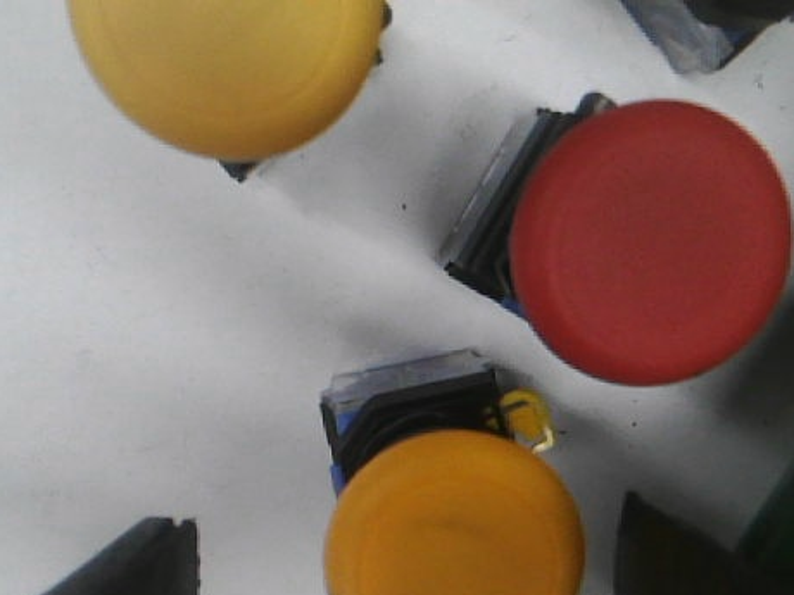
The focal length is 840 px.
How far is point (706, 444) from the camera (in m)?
0.201
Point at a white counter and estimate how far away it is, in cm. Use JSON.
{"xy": [30, 347], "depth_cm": 18.3}
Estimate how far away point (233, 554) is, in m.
0.197
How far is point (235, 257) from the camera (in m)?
0.183
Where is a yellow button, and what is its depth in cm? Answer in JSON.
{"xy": [454, 552], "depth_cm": 12.1}
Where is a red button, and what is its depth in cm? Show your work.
Pixel: (648, 238)
Opposite edges: (651, 100), (651, 385)
Apparent size = 385 - 100 = 285 px
Actual size ~ 3.8 cm
Distance = focal length * actual size / apparent size = 840 * 3.8 / 285 = 11.2 cm
